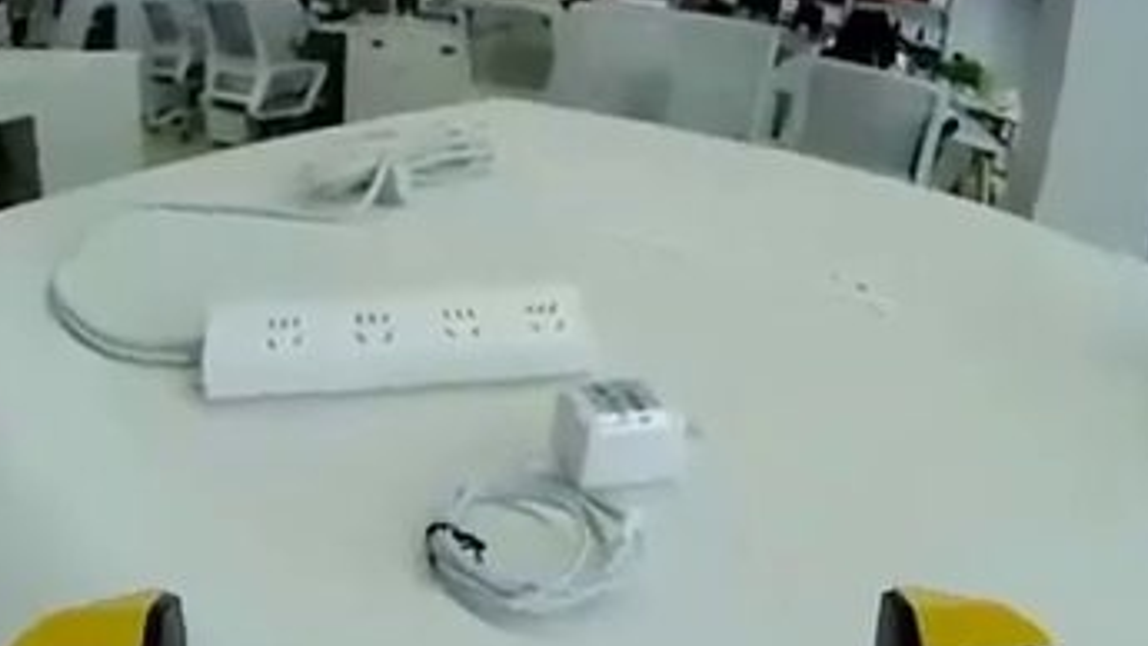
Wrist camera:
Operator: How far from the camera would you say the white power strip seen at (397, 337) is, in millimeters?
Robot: 345 mm
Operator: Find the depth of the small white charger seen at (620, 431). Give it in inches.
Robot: 10.9 in
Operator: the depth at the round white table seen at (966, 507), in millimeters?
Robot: 283 mm
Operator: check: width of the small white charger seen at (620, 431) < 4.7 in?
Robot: Yes
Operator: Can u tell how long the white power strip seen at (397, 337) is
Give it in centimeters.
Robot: 19.9 cm
